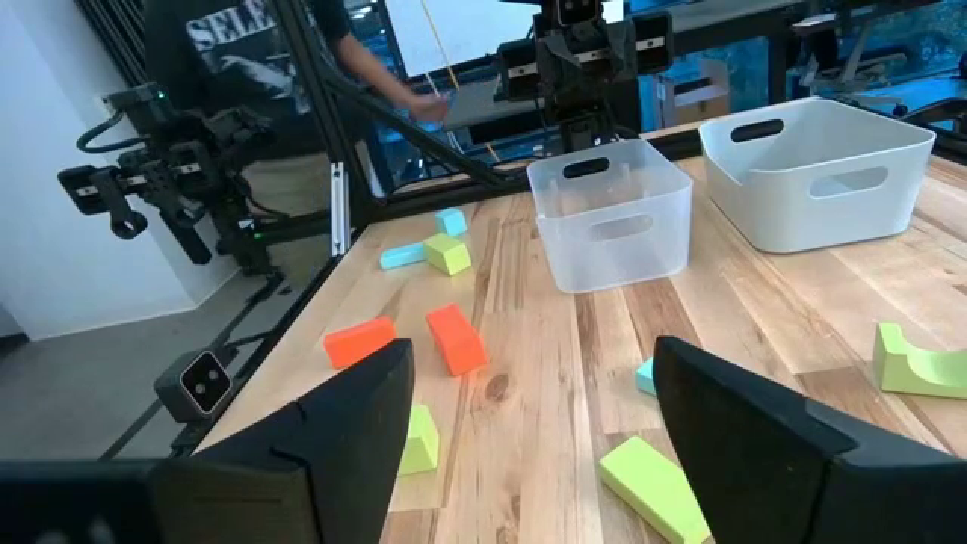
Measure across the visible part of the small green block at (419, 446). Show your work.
True span ≈ 4.2 cm
Edges: (418, 472), (423, 405)
Span in the image = √((423 − 418)² + (472 − 405)²) = 67 px
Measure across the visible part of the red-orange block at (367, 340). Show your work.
True span ≈ 6.2 cm
Edges: (328, 354), (394, 331)
Span in the image = √((394 − 328)² + (354 − 331)²) = 70 px
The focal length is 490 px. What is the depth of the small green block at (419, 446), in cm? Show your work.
Depth = focal length × true span ÷ span in the image = 490 × 4.2 ÷ 67 = 30.7 cm
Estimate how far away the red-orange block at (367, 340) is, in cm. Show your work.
Depth = focal length × true span ÷ span in the image = 490 × 6.2 ÷ 70 = 43.4 cm
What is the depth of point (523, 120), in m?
1.068
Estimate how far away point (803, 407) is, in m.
0.073
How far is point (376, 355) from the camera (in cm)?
9.5
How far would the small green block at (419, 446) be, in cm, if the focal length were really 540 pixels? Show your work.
Depth = focal length × true span ÷ span in the image = 540 × 4.2 ÷ 67 = 33.9 cm
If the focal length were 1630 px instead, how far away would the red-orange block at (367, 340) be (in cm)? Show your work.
Depth = focal length × true span ÷ span in the image = 1630 × 6.2 ÷ 70 = 144.4 cm
